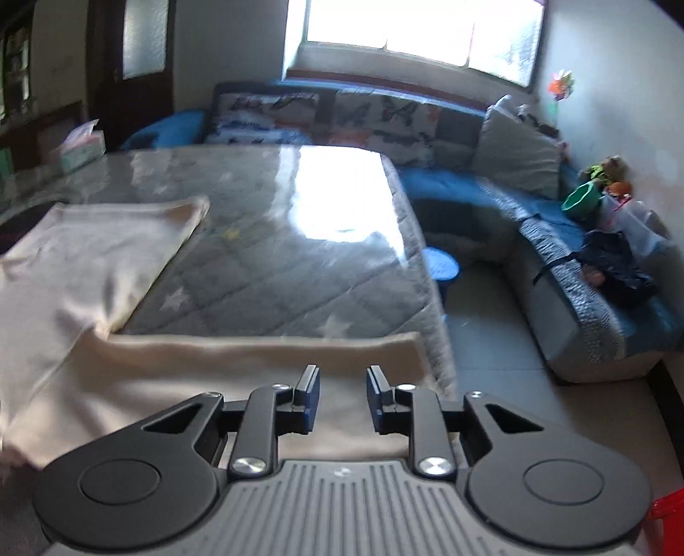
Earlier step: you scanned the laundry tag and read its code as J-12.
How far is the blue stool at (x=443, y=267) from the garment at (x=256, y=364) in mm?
1062mm

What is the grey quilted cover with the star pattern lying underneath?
It is lying underneath the beige fabric.

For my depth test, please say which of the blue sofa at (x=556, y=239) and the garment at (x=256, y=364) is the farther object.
The blue sofa

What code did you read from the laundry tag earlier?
The code on the laundry tag was J-12.

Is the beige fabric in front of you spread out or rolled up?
The beige fabric is spread out.

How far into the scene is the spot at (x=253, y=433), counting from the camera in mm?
68mm

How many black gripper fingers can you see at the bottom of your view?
Two fingers

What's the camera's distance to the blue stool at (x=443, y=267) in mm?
1152mm

